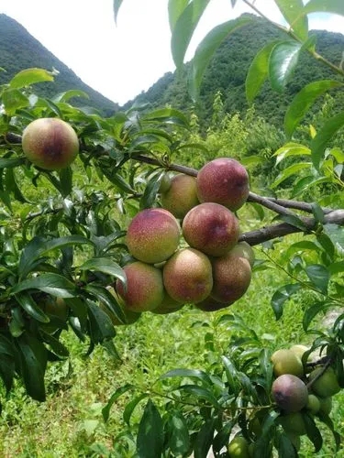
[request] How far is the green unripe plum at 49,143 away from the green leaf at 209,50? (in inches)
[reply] 6.7 inches.
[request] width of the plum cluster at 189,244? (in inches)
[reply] 4.5 inches.
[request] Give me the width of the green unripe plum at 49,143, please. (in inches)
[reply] 1.9 inches.
